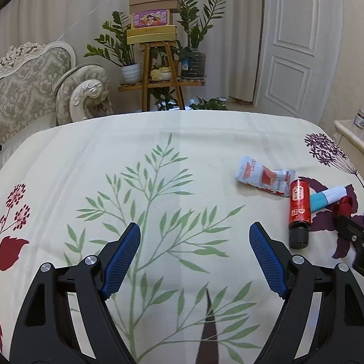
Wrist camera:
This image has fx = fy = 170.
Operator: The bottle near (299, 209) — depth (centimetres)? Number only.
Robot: 13.4
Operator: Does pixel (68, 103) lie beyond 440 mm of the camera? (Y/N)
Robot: Y
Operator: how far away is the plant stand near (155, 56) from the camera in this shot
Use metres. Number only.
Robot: 0.947
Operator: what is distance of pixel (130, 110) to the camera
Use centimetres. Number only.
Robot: 144.6
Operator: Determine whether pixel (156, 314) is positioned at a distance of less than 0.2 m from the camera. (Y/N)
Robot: Y
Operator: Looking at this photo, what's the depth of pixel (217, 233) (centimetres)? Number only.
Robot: 14.7
